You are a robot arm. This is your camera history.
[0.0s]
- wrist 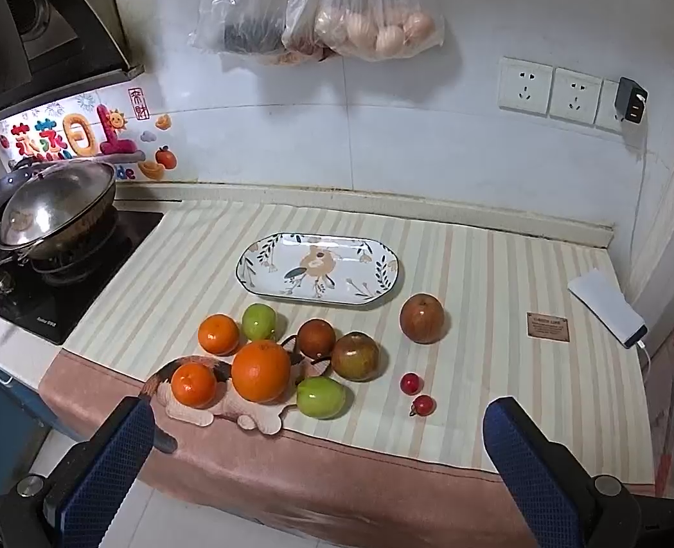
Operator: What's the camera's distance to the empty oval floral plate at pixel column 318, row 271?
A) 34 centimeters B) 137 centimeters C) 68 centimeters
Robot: C) 68 centimeters
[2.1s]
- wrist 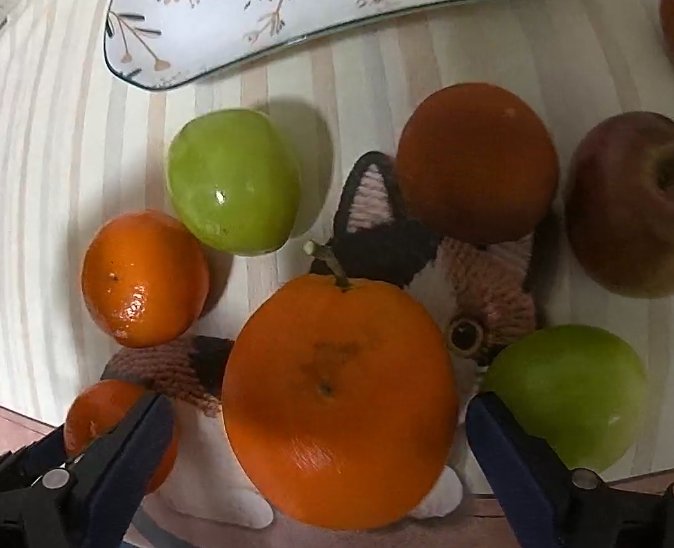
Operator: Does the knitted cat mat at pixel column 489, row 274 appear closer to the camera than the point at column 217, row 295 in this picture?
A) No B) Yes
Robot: B) Yes
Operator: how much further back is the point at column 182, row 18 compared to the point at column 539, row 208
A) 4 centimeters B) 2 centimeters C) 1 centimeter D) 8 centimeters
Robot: D) 8 centimeters
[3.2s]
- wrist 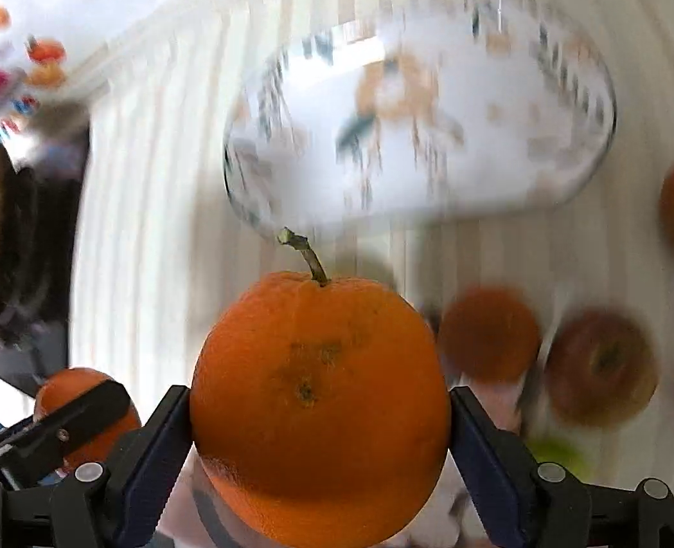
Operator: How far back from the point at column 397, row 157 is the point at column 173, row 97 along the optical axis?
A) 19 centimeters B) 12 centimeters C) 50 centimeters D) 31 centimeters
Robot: B) 12 centimeters
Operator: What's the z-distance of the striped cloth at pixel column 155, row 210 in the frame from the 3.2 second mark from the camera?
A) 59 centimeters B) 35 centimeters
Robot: B) 35 centimeters
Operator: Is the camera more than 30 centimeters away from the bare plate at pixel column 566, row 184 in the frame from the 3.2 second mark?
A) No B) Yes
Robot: A) No
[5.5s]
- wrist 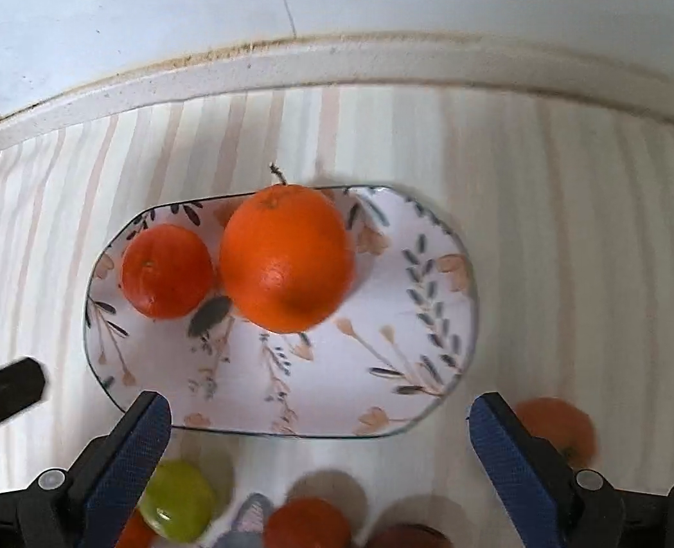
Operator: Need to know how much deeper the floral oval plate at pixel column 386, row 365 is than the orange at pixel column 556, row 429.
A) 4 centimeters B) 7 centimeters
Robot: B) 7 centimeters
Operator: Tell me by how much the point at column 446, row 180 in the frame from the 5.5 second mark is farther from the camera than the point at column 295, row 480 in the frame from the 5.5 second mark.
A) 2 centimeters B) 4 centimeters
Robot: B) 4 centimeters
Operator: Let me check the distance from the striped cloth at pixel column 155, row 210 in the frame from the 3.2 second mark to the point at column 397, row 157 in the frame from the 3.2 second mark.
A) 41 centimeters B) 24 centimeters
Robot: B) 24 centimeters
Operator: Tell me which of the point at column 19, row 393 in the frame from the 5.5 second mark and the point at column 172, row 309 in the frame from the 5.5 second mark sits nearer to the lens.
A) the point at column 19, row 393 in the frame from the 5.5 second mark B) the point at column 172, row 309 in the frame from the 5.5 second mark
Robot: A) the point at column 19, row 393 in the frame from the 5.5 second mark
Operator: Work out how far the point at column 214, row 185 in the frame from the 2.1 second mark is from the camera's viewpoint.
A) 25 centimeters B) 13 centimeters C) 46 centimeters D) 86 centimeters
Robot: B) 13 centimeters
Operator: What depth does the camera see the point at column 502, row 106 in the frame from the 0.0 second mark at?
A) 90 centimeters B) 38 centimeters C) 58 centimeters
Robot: C) 58 centimeters
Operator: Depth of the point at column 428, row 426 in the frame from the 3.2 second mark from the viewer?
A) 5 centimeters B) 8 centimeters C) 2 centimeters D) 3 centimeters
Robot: B) 8 centimeters
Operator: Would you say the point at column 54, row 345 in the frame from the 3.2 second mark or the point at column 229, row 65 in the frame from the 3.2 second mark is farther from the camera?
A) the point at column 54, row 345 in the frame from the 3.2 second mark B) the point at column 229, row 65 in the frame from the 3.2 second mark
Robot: A) the point at column 54, row 345 in the frame from the 3.2 second mark
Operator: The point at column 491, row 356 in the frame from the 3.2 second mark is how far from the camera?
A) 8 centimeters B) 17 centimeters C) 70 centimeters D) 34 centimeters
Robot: B) 17 centimeters
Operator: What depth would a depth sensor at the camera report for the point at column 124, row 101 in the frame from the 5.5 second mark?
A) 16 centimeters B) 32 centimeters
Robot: B) 32 centimeters
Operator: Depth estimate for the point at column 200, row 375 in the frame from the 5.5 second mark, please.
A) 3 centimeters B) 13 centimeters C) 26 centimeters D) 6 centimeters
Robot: C) 26 centimeters
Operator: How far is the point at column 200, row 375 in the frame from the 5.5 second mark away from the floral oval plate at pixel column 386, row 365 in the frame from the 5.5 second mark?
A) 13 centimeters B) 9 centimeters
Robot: A) 13 centimeters
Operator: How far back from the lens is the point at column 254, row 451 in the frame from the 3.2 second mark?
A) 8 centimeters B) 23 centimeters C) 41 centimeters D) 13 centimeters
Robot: A) 8 centimeters
